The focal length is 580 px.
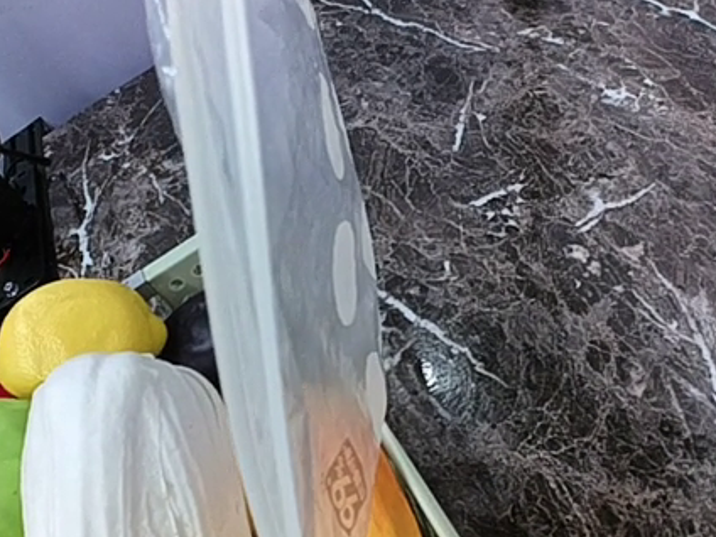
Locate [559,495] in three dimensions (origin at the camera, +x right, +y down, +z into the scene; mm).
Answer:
(103, 110, 261)

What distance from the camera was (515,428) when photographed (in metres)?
0.288

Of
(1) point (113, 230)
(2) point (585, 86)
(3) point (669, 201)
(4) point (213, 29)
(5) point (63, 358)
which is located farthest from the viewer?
(1) point (113, 230)

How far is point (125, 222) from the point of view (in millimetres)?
464

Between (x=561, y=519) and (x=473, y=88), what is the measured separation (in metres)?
0.332

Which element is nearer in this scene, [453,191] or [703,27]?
[453,191]

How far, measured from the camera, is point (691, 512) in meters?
0.238

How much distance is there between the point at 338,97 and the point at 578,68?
8.05 inches

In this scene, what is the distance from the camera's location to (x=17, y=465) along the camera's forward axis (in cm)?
18.5

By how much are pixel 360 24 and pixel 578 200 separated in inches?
12.25

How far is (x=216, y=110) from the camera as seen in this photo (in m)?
0.063

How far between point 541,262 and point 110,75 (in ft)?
1.837

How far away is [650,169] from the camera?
1.197ft

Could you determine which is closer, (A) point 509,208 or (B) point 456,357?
(B) point 456,357

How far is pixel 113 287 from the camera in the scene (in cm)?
25.6

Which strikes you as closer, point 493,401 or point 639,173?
point 493,401

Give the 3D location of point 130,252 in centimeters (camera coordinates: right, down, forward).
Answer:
(-18.1, -1.5, 44.0)

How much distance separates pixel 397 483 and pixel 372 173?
0.874ft

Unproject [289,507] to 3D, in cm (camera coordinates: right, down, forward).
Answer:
(-0.8, 3.1, 7.0)

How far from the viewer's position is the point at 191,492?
15.7 cm

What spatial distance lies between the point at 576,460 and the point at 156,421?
21.0 cm

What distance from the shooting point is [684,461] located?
0.832 ft

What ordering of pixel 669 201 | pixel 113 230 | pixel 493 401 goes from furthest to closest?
pixel 113 230
pixel 669 201
pixel 493 401
